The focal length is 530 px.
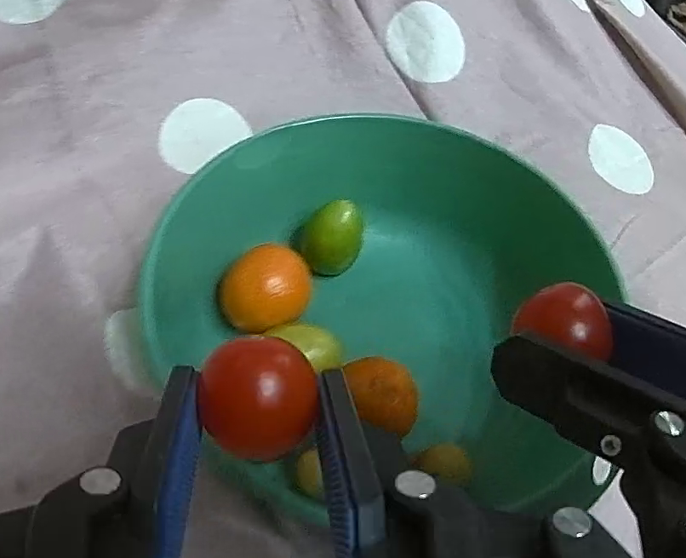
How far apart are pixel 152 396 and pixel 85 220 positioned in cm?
12.8

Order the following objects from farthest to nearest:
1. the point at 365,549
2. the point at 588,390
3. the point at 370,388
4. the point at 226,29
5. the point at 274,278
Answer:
the point at 226,29 > the point at 274,278 > the point at 370,388 > the point at 588,390 > the point at 365,549

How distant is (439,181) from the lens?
28.2 centimetres

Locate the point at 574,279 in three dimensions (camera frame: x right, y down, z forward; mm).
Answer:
(114, 1, 237)

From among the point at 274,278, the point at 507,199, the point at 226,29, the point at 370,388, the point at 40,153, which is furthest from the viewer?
the point at 226,29

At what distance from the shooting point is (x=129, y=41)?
1.033ft

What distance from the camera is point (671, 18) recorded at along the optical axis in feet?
2.598

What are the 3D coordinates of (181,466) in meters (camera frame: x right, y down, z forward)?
(-0.028, 0.034, 0.086)

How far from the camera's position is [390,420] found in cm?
21.1

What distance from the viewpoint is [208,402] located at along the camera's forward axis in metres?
0.105

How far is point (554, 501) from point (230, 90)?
340 mm

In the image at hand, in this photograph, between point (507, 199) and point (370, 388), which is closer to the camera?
point (370, 388)

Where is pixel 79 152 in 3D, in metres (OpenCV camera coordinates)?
(-0.176, -0.085, 0.312)

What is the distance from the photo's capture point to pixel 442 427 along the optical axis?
245 millimetres

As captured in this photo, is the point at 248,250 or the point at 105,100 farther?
the point at 105,100

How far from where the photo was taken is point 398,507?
76 millimetres

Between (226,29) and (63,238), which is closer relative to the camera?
(63,238)

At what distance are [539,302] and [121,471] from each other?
100mm

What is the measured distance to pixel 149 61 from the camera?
33.1 cm

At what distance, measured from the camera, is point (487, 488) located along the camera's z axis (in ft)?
0.680

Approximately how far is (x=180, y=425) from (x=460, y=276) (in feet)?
0.747

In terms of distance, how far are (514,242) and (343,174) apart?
0.331 feet

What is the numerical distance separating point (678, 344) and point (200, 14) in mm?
370
